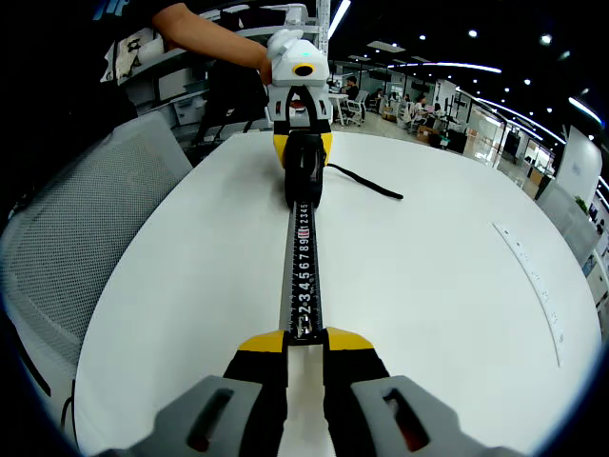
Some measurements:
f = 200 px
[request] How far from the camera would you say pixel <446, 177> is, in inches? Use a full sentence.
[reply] Along the camera's viewing axis, pixel <446, 177> is 14.7 in out.
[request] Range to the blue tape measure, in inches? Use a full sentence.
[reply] No blue tape measure in view, so I can't say.
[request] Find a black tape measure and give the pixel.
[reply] <304, 172>
